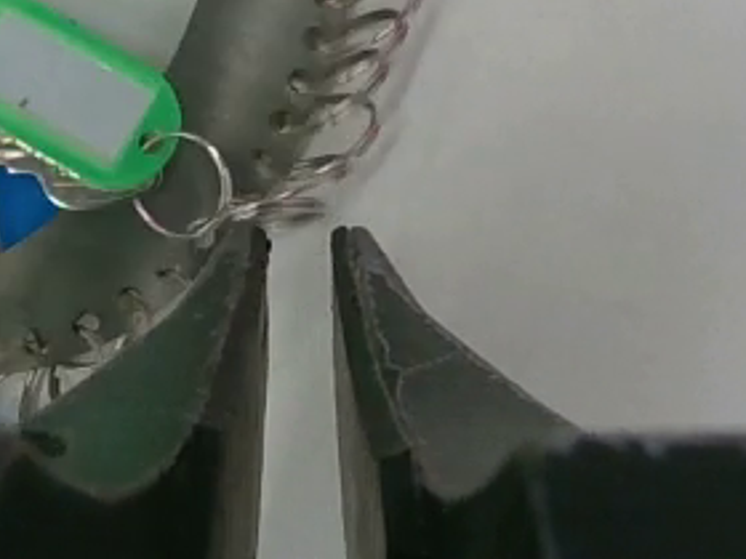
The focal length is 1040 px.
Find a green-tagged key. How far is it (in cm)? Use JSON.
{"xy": [3, 57], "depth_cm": 17.1}
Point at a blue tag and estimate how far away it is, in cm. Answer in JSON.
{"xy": [22, 206], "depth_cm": 17.1}
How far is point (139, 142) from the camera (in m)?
0.171
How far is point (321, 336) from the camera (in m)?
0.184
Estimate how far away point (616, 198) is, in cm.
19.6
